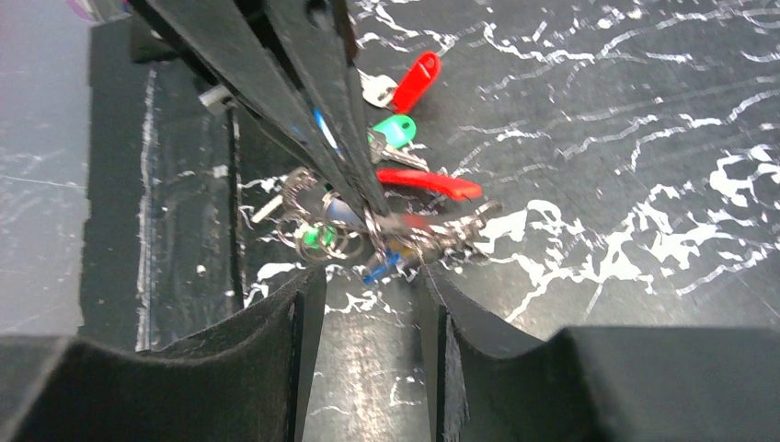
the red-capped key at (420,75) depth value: 0.264 meters
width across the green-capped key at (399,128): 0.023 meters
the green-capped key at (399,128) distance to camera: 0.276 meters
